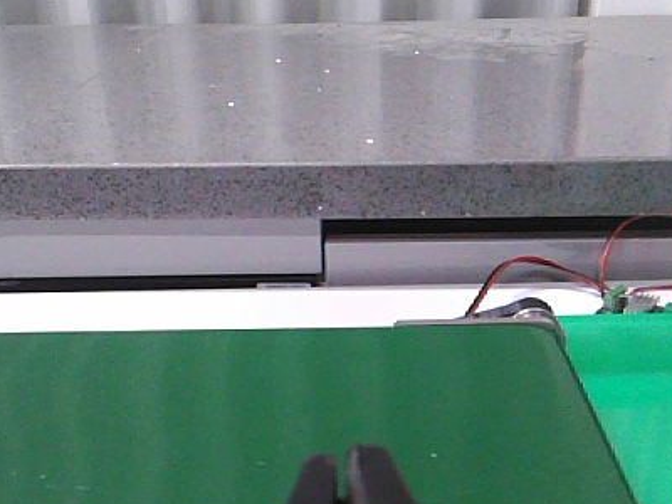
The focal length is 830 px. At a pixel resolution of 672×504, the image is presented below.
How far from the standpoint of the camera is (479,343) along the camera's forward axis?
1.243 feet

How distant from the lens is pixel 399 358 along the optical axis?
1.208 feet

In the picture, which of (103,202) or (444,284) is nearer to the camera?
(103,202)

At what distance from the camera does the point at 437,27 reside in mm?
1010

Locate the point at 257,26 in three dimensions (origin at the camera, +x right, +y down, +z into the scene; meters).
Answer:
(-0.095, -0.275, 1.026)

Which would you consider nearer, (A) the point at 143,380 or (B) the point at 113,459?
(B) the point at 113,459

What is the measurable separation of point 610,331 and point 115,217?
0.324 m

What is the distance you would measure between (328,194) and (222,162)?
0.240 ft

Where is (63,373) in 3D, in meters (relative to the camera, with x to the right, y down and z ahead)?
(-0.121, 0.054, 0.366)

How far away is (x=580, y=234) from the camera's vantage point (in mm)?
584

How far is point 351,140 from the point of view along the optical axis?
23.28 inches

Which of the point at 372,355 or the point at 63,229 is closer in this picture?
the point at 372,355

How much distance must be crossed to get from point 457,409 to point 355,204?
244 millimetres

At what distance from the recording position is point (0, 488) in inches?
11.69

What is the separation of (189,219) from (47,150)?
4.44 inches

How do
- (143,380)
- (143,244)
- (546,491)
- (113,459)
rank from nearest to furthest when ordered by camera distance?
(546,491)
(113,459)
(143,380)
(143,244)

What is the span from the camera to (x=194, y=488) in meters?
0.293

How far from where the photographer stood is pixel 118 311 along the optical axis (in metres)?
0.564

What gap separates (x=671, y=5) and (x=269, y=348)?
2.914 feet

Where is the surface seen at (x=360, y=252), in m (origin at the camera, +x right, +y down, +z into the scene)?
(0.017, 0.001, 0.592)

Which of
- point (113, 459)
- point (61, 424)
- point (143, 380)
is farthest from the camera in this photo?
point (143, 380)

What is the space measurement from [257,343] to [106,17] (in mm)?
766

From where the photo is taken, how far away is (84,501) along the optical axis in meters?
0.289
